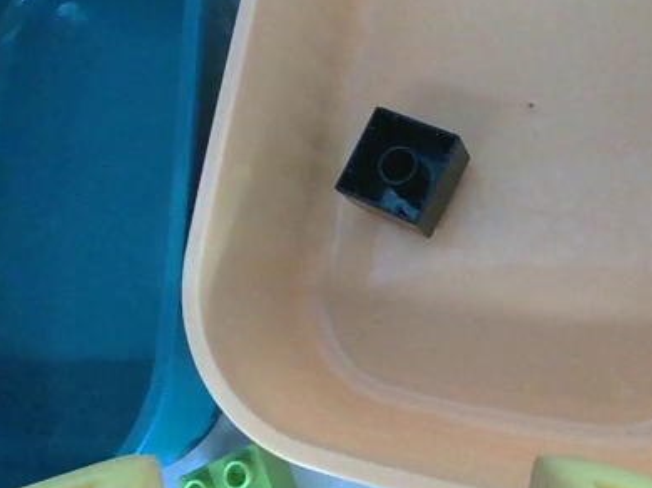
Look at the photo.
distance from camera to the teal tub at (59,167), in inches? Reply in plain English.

The teal tub at (59,167) sits about 11.5 inches away.

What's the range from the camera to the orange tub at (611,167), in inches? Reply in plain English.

Estimated at 8.3 inches.

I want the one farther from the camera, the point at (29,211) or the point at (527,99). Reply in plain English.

The farther one is the point at (29,211).

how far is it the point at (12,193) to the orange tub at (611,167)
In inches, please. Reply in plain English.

Looks like 9.8 inches.

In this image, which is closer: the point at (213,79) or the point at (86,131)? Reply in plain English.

Should be the point at (213,79).

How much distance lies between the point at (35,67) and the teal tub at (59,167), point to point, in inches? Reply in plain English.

My estimate is 2.2 inches.

